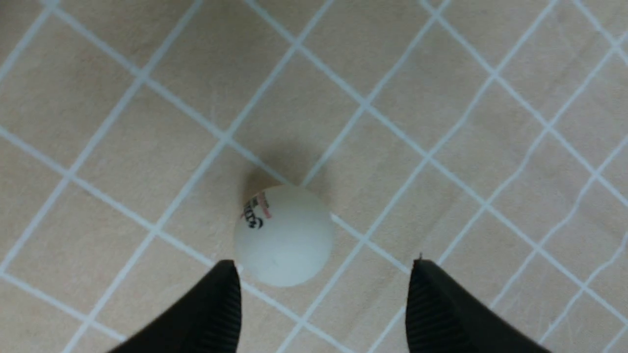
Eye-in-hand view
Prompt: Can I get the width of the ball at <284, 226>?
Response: approx. 3.7 cm

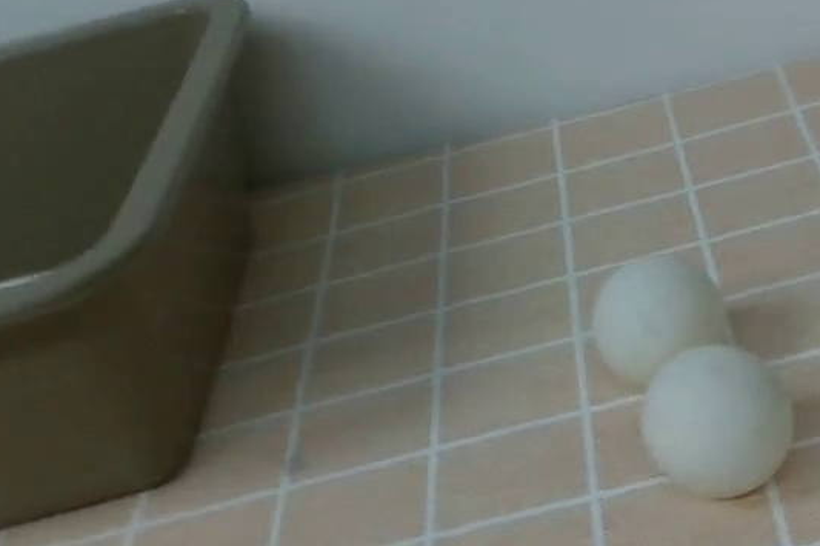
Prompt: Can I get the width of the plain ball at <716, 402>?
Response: approx. 3.9 cm

